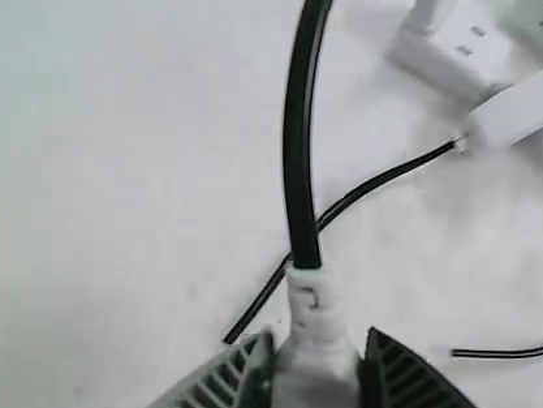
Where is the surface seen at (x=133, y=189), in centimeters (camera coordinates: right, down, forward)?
(-5.4, -0.5, 23.5)

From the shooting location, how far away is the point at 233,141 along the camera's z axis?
23.8 centimetres

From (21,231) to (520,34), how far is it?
0.719ft

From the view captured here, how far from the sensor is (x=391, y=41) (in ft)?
0.809

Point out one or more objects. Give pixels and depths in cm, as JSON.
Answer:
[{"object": "white two-prong plug", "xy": [319, 377], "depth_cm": 11.6}, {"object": "white outlet sockets", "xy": [530, 104], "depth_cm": 22.5}]

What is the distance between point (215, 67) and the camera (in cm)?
24.5

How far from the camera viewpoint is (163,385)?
0.218m

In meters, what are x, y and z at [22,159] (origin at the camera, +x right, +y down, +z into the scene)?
(-0.096, -0.017, 0.238)

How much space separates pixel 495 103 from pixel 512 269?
0.065 m

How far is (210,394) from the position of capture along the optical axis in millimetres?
105

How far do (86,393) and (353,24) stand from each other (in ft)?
0.586

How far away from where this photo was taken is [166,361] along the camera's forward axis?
220 mm

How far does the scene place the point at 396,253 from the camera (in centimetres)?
22.7

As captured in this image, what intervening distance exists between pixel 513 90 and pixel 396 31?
54 millimetres

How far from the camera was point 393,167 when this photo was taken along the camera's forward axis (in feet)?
0.771
